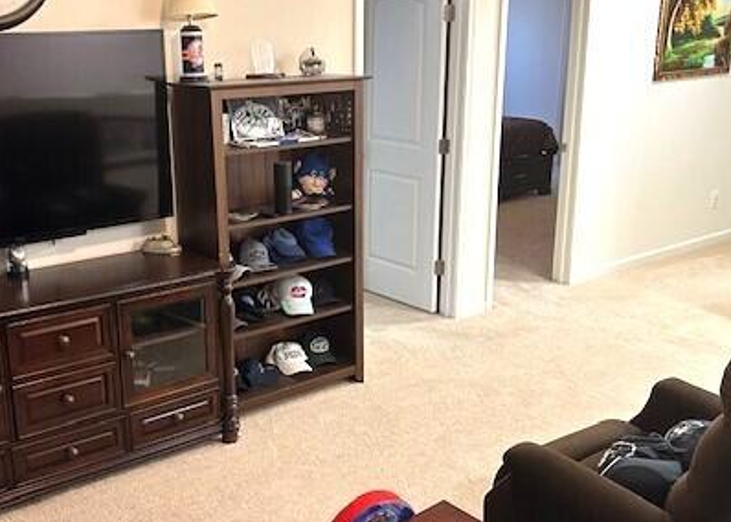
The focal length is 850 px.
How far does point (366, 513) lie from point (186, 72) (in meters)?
2.14

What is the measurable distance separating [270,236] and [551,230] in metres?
3.85

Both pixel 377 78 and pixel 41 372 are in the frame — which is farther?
pixel 377 78

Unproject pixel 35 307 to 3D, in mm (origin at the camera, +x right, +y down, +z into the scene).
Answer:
(-1168, 165, 2943)

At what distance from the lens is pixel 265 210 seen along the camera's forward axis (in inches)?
156

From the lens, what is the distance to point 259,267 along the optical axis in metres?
3.86

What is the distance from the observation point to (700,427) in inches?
96.4

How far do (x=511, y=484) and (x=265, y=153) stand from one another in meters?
2.15

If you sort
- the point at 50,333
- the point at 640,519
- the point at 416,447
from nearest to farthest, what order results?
the point at 640,519 < the point at 50,333 < the point at 416,447

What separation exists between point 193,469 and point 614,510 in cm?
185

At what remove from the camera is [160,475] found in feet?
11.0

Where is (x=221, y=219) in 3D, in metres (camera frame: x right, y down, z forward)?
(-0.61, -0.17, 3.57)

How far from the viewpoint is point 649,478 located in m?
2.23

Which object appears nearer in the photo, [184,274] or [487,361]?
[184,274]

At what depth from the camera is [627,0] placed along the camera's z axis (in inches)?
222

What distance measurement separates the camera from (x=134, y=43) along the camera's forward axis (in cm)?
342

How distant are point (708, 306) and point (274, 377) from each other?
3002 millimetres

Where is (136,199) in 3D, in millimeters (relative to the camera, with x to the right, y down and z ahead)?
(-970, -261, 3568)

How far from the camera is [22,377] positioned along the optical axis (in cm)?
298

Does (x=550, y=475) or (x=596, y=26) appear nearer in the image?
(x=550, y=475)

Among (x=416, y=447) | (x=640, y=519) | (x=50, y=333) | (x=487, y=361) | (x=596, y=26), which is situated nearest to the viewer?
(x=640, y=519)

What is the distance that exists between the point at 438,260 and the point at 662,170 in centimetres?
215

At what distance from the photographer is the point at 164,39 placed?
3574mm
